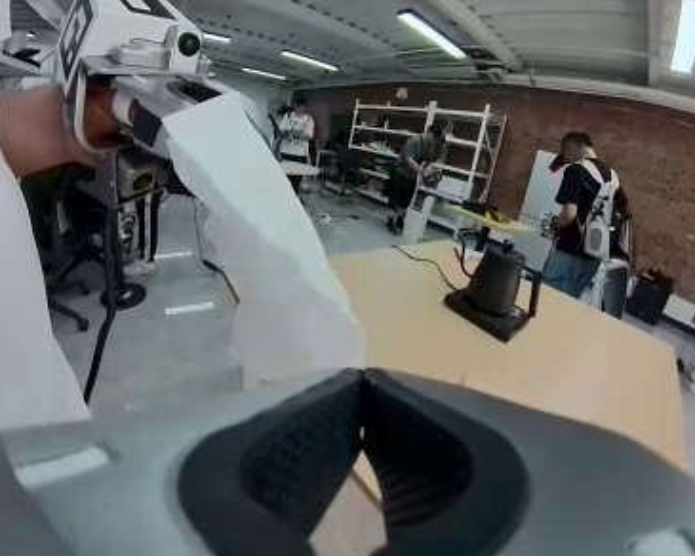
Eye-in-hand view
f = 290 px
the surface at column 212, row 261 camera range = 2.2 m
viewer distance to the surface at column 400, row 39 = 3.4 m
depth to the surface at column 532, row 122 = 3.2 m
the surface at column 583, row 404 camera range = 0.5 m
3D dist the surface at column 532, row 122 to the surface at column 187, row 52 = 4.6 m
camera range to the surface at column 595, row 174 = 1.2 m
